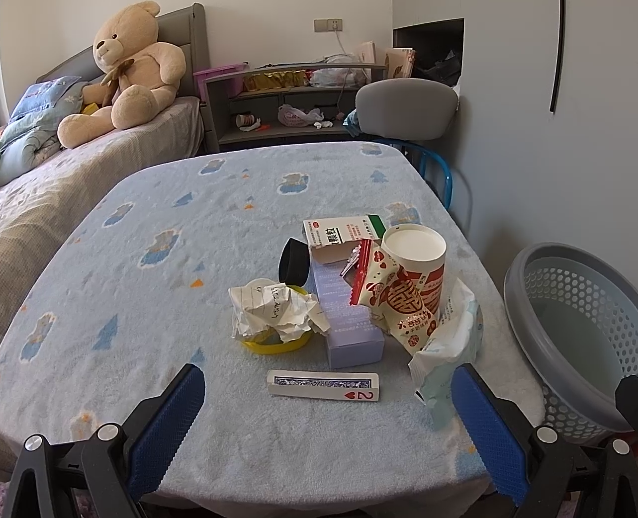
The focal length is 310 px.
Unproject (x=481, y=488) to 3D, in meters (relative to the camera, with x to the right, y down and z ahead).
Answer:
(0.139, 0.192, 0.178)

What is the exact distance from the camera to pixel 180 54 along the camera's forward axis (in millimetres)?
1207

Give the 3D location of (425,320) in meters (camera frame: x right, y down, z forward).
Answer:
(0.080, 0.046, 0.218)

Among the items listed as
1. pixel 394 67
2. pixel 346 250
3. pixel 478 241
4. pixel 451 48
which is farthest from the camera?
pixel 394 67

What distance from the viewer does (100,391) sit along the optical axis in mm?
218

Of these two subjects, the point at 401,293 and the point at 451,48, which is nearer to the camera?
the point at 401,293

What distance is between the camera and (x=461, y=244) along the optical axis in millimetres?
364

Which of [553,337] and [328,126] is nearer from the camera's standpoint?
[553,337]

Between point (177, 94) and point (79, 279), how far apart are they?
1.537m

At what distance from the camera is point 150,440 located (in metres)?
0.065

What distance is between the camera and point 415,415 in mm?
200

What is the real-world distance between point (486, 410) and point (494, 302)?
246mm

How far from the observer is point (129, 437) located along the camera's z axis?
62 millimetres

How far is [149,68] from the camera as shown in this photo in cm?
118.1

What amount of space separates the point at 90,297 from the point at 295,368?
302mm

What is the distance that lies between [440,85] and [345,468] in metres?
1.041

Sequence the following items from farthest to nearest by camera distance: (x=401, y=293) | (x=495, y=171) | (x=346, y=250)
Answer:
1. (x=495, y=171)
2. (x=346, y=250)
3. (x=401, y=293)

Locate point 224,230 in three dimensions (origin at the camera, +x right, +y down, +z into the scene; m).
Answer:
(-0.133, -0.042, 0.414)

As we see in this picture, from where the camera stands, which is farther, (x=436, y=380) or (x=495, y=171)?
(x=495, y=171)

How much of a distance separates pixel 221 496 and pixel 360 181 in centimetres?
48.5

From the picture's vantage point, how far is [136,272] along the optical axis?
0.357 m

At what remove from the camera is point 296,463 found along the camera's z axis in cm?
17.7

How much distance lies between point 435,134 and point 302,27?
1.232 meters
